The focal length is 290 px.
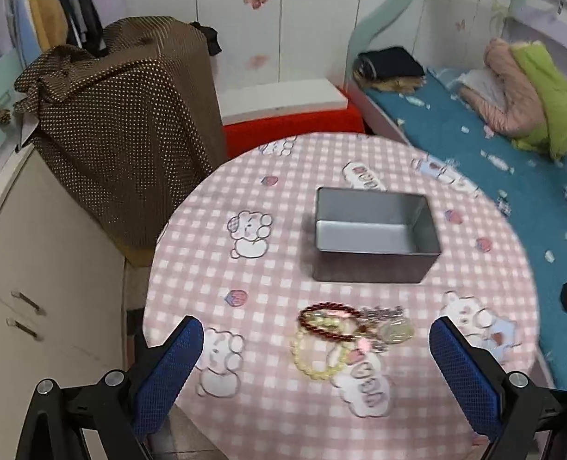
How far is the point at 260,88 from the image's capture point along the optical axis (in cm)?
133.5

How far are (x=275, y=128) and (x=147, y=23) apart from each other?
73.8 cm

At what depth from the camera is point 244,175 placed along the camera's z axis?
0.459 metres

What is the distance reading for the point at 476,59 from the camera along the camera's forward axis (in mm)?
1334

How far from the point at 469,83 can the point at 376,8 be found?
2.077 ft

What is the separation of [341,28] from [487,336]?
149.0 cm

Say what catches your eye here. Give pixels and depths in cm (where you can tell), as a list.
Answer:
- dark red bead bracelet (328,322)
- red-and-white bench (288,118): 120.1 cm
- cream bead bracelet (316,358)
- empty grey metal tin (373,234): 37.5 cm
- pale pendant (392,328): 29.4 cm
- brown dotted cover (131,127): 64.0 cm

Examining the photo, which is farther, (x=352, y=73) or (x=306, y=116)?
(x=352, y=73)

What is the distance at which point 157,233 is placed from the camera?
96.5 centimetres

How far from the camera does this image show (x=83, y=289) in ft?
2.457

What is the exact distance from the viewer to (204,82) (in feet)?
2.823

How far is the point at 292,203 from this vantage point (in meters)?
0.417

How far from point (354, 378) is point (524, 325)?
0.842 feet

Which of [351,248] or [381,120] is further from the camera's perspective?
[381,120]

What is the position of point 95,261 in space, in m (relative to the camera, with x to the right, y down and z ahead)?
(-0.690, 0.107, 0.865)

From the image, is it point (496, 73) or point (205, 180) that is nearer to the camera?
point (205, 180)

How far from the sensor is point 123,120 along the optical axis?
622 mm

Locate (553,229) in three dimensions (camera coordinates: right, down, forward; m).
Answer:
(0.982, -0.014, 0.692)
